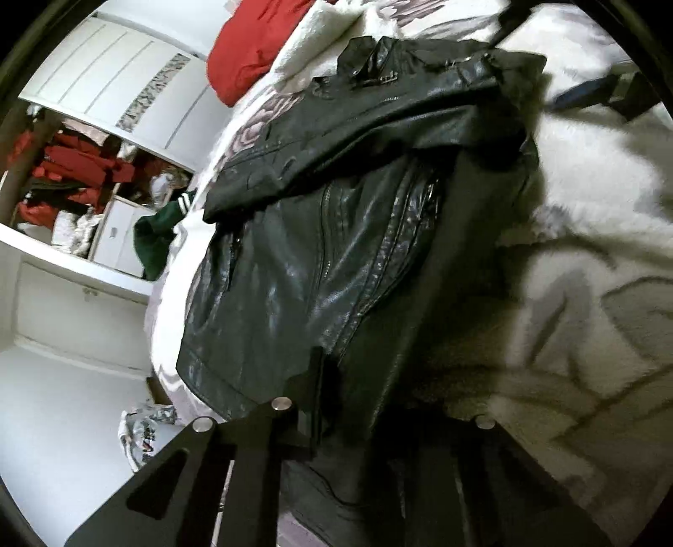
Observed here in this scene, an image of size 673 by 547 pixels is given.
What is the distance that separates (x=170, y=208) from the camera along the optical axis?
2.230 ft

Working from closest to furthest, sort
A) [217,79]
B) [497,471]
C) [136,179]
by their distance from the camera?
[497,471], [217,79], [136,179]

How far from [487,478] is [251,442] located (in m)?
0.07

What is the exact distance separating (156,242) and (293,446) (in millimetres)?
860

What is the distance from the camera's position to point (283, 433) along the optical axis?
2.88 inches

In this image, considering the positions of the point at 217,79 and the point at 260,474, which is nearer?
the point at 260,474

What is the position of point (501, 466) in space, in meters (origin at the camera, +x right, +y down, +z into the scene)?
(0.046, 0.049, 0.048)

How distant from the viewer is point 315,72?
0.35 meters

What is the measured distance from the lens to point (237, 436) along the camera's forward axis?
0.07 metres

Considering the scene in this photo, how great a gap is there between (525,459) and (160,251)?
92.6 cm

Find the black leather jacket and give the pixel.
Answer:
[320, 269]

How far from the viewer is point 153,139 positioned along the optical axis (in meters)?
1.21

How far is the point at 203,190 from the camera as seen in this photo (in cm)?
58.1

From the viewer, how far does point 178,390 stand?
0.35 m

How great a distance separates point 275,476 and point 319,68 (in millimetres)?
534

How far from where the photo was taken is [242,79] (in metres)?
0.80

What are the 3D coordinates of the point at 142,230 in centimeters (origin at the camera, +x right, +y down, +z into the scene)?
(-61.5, -18.2, 64.3)

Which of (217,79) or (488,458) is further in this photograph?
(217,79)
